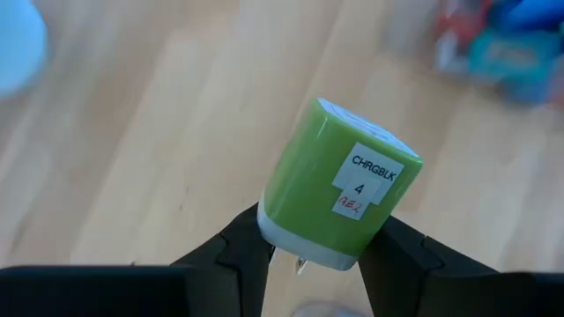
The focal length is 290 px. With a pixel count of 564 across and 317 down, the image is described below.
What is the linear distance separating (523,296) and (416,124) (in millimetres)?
254

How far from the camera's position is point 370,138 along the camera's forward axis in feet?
0.224

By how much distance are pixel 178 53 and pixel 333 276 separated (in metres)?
0.249

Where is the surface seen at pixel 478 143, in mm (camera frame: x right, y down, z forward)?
(184, -17, 268)

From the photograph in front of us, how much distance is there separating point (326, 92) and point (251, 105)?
7.0 centimetres

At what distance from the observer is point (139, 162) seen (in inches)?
10.13

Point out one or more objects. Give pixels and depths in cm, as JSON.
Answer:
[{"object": "green charger block", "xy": [339, 198], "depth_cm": 7.3}]

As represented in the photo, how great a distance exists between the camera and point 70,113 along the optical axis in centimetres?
25.7

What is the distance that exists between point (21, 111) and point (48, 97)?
0.086 ft

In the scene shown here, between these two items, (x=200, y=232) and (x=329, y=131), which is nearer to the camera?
(x=329, y=131)

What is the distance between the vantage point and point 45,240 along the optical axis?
0.252 meters

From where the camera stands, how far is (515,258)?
265 mm

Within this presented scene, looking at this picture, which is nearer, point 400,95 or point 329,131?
point 329,131

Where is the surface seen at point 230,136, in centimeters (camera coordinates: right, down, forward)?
(-5.0, -2.3, 26.1)

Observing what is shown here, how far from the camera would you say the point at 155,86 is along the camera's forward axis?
260 mm

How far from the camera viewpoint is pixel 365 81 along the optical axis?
0.267 metres

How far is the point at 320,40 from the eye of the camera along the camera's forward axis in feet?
0.877
